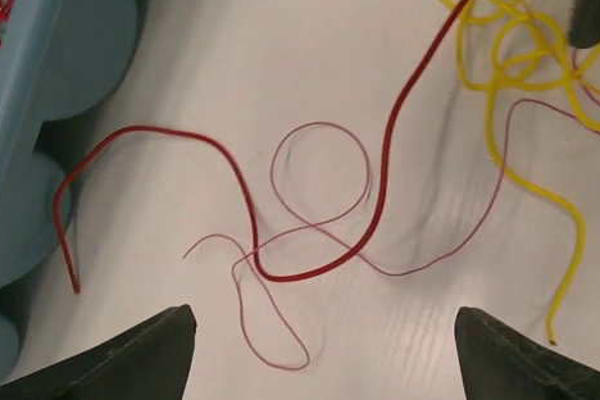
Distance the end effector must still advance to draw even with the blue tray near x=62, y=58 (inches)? Still 6.4 inches.
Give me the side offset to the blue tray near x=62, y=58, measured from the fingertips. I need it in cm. Roughly 13.9 centimeters left.
